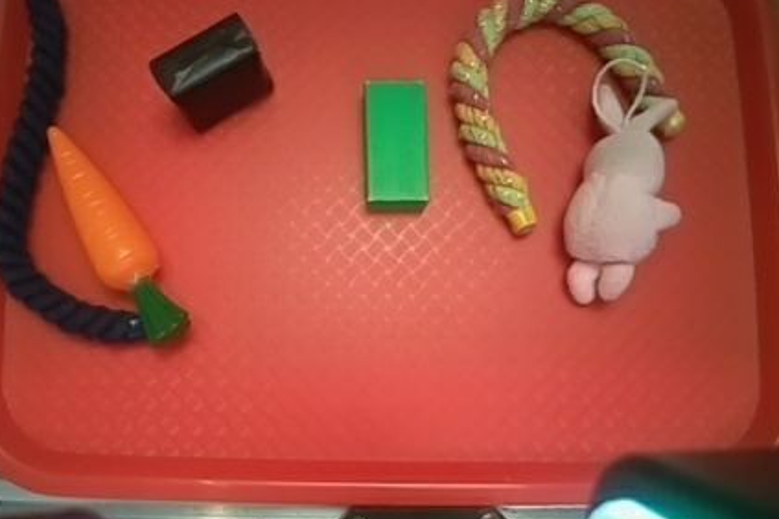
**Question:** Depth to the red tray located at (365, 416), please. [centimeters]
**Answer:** Approximately 28.7 centimeters.

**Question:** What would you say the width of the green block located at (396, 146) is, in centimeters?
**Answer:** I'd put it at 2.9 centimeters.

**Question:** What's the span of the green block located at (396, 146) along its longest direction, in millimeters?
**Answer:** My estimate is 61 millimeters.

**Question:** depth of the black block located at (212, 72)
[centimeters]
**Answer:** It's roughly 26.1 centimeters from the lens.

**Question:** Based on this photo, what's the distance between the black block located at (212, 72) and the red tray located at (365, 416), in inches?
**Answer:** It's about 6.6 inches.

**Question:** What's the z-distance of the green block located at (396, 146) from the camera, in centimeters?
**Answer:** 28.1 centimeters from the camera.

